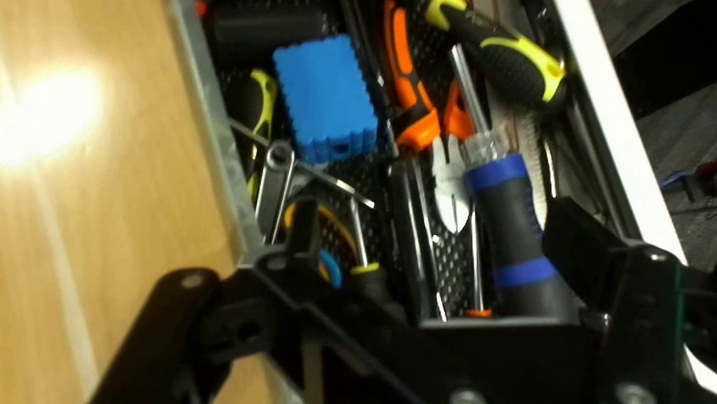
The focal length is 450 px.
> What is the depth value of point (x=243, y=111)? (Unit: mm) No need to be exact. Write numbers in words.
two hundred sixty-three millimetres
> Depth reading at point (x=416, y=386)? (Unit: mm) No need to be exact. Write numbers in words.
sixty-nine millimetres
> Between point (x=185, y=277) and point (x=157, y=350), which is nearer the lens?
point (x=157, y=350)
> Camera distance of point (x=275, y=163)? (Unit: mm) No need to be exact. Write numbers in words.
two hundred fifty-seven millimetres
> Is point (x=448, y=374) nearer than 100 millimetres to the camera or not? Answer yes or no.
yes
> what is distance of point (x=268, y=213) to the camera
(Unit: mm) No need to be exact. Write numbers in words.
two hundred fifty-four millimetres
